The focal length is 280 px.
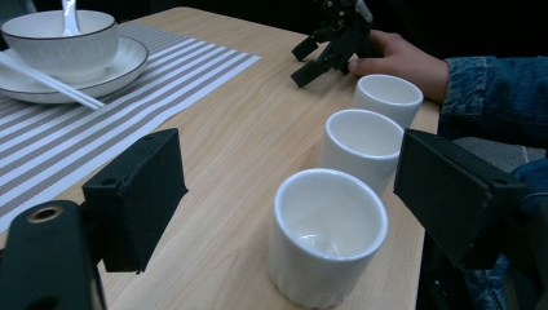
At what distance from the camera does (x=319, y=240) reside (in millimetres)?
213

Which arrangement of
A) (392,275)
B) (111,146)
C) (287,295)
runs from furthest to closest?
1. (111,146)
2. (392,275)
3. (287,295)

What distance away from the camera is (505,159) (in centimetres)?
135.7

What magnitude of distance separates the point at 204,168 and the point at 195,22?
0.456 metres

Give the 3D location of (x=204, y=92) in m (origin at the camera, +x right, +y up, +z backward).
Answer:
(-0.092, 0.085, -0.380)

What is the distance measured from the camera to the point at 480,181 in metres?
0.067

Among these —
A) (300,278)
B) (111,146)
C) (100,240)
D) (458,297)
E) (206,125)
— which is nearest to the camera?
(100,240)

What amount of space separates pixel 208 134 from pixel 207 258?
0.483 feet

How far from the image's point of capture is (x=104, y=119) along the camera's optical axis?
1.043 feet

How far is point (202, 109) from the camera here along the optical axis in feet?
1.144

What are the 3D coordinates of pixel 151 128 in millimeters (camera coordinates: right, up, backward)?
(-135, 29, -312)

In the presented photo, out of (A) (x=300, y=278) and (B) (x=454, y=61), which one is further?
(B) (x=454, y=61)

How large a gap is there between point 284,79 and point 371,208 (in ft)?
0.983

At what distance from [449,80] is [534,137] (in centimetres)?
13.2

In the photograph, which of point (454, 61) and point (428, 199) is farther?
point (454, 61)

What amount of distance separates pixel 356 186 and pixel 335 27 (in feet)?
0.998

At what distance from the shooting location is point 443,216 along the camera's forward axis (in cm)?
7.9

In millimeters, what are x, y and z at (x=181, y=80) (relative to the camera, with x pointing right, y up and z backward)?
(-130, 105, -398)

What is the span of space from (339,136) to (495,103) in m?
0.257

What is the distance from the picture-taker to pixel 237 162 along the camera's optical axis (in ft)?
0.921

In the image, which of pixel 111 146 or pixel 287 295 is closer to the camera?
pixel 287 295

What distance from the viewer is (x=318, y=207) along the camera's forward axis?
19.5cm

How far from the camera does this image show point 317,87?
0.413 m
